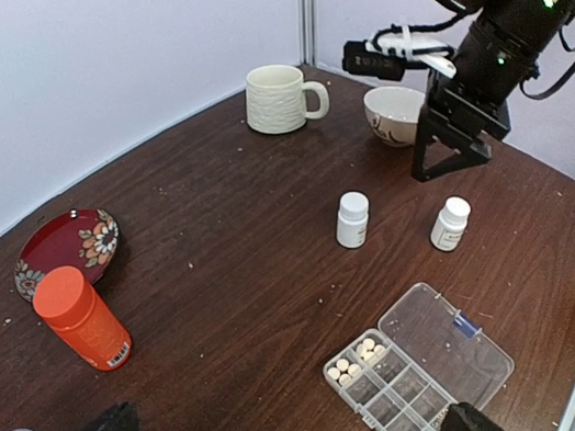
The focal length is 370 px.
Question: Does reaching the orange bottle at (x=67, y=303) with the camera take a longer move than reaching the small white bottle at (x=452, y=218)?
Answer: no

Question: If a fog effect that thickens with distance were added to this image, which of the orange bottle at (x=67, y=303) or the small white bottle at (x=452, y=218) would stay more clearly visible?
Answer: the orange bottle

Question: When resizing the outline of the small white bottle at (x=452, y=218) to match the mug at (x=277, y=111), would a scale factor above 1 be an error?
Answer: no

Question: If the orange bottle at (x=67, y=303) slid into the small white bottle at (x=452, y=218), which way would the small white bottle at (x=452, y=218) get knocked from the camera's view, right or left?
Answer: right

Question: Is pulling the orange bottle at (x=67, y=303) to the right in the photo a way to move it away from the small white bottle at (x=452, y=218)?
Answer: no

Question: Is it false that the small white bottle at (x=452, y=218) is smaller than the mug at (x=277, y=111) in real life?
Answer: no

